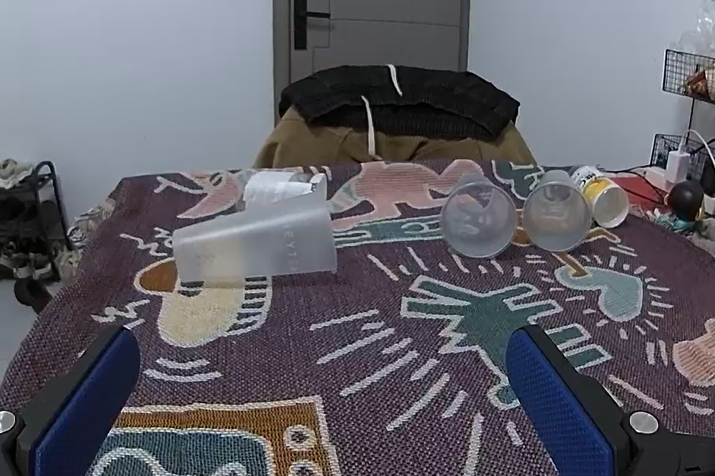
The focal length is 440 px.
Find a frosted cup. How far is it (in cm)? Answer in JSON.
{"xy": [278, 239], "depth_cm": 40.8}
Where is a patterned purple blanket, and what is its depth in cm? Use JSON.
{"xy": [322, 452], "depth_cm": 23.9}
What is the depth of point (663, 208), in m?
0.59
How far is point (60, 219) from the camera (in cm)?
175.8
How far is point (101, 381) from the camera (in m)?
0.09
